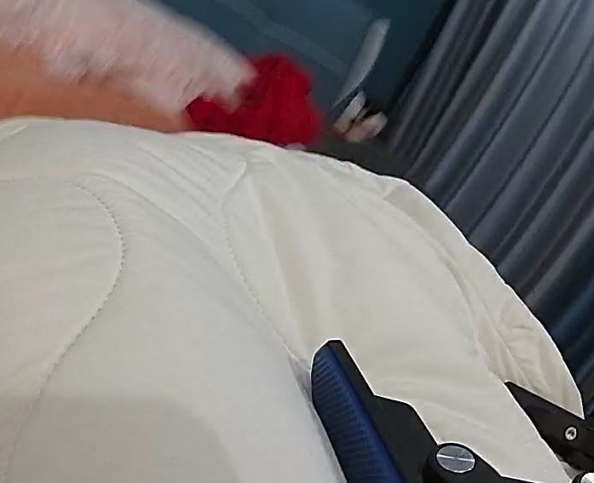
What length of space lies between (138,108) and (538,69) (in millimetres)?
1543

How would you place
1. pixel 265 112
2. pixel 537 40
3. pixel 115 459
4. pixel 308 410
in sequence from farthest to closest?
1. pixel 537 40
2. pixel 265 112
3. pixel 308 410
4. pixel 115 459

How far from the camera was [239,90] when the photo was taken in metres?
1.371

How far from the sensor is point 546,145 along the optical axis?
1.757 meters

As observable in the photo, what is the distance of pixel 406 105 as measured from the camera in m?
2.334

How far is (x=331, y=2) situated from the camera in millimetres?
1845

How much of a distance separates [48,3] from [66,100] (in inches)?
13.01

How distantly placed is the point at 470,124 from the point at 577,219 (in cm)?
62.6

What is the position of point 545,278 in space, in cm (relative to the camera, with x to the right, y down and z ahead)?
(85.8, 12.5, 165.7)

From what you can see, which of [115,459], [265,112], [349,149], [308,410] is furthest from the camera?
[265,112]

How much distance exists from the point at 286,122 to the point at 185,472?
1.336 m

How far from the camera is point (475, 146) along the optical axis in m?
1.991

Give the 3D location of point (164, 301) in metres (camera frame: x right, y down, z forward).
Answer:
(-0.028, 0.013, 0.108)

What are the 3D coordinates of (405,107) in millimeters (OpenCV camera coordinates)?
(513, -597, 2339)

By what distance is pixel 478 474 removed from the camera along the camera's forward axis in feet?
0.274

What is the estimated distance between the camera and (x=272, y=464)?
9.2 cm

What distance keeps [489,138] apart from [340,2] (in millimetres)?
768

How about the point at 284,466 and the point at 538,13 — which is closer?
the point at 284,466

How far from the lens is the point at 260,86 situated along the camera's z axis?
1.414 m

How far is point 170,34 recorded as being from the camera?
4.104ft

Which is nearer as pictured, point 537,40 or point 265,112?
point 265,112

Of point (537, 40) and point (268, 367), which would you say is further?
point (537, 40)

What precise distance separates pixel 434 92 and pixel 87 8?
160.2cm
